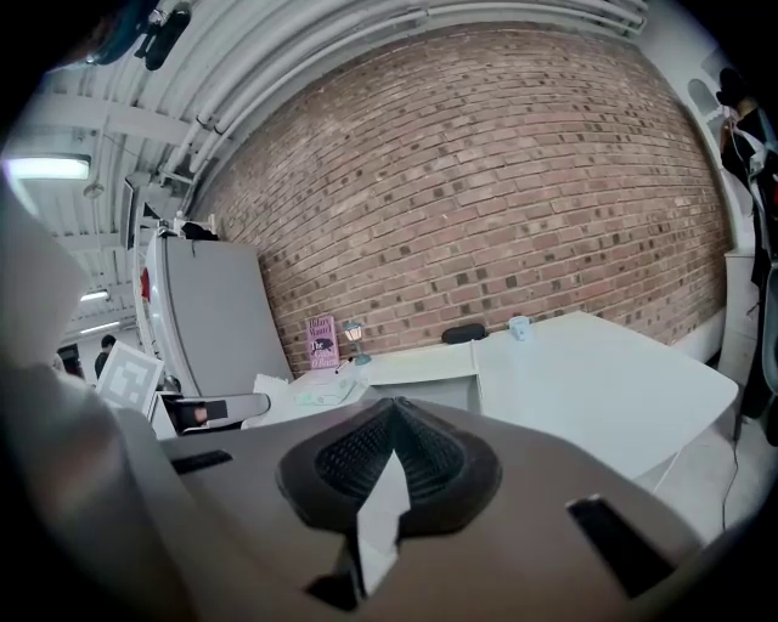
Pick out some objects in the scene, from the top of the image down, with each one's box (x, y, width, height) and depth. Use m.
pink book: [306, 316, 33, 53]; 0.848 m
small lantern lamp: [344, 322, 27, 44]; 0.736 m
black case: [441, 323, 46, 21]; 0.627 m

